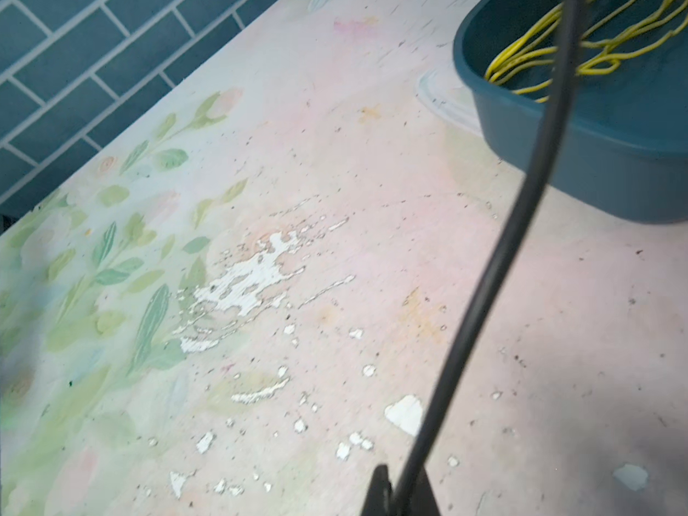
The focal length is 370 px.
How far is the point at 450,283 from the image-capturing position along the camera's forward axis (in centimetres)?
21.0

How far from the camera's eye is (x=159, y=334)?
11.66 inches

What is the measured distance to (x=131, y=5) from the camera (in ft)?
1.62

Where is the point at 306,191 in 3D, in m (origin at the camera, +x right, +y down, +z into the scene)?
(-0.026, -0.048, 0.303)

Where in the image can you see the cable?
(508,248)

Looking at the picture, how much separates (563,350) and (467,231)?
0.278 ft

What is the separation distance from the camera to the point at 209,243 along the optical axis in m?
0.32

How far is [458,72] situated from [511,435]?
17.3 centimetres

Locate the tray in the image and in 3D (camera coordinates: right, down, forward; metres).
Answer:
(658, 179), at (0.131, -0.031, 0.139)

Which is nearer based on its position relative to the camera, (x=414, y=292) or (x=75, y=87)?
(x=414, y=292)

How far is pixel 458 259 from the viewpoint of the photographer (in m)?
0.21

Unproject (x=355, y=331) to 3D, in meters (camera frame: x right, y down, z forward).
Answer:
(0.009, 0.042, 0.223)

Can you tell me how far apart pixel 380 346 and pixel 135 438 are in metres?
0.17

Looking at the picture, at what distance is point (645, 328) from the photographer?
15.4 centimetres

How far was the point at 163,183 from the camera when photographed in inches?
15.78

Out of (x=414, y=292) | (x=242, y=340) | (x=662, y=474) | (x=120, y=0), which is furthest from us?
(x=120, y=0)

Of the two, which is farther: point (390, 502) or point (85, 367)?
point (85, 367)

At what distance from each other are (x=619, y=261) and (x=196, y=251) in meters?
0.30

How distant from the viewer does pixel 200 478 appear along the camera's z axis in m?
0.22
